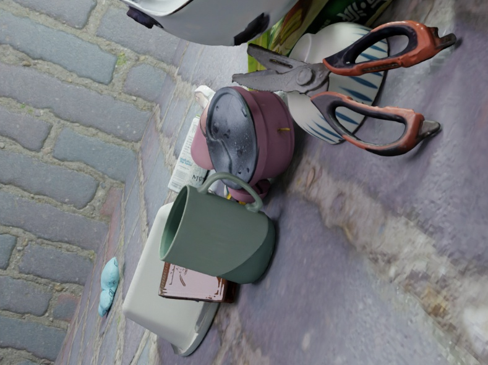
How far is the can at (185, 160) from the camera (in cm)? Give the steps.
Opposite edges: (198, 117), (170, 190)
Real size ≈ 14.2 cm
Size in pixels = √((198 - 170)² + (190 - 117)²) = 78 px
Focal length ≈ 570 px
Depth = focal length × real size / size in pixels = 570 × 14.2 / 78 = 103.8 cm
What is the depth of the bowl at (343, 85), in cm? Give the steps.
Opposite edges: (336, 22), (335, 144)
Real size ≈ 11.6 cm
Size in pixels = √((336 - 335)² + (144 - 22)²) = 122 px
Depth = focal length × real size / size in pixels = 570 × 11.6 / 122 = 54.2 cm
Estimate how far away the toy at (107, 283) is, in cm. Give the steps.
Opposite edges: (111, 258), (107, 313)
Real size ≈ 15.8 cm
Size in pixels = √((111 - 107)² + (313 - 258)²) = 55 px
Depth = focal length × real size / size in pixels = 570 × 15.8 / 55 = 163.7 cm
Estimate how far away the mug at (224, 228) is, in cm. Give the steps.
Opposite edges: (168, 214), (275, 247)
Real size ≈ 11.9 cm
Size in pixels = √((275 - 168)² + (247 - 214)²) = 112 px
Depth = focal length × real size / size in pixels = 570 × 11.9 / 112 = 60.6 cm
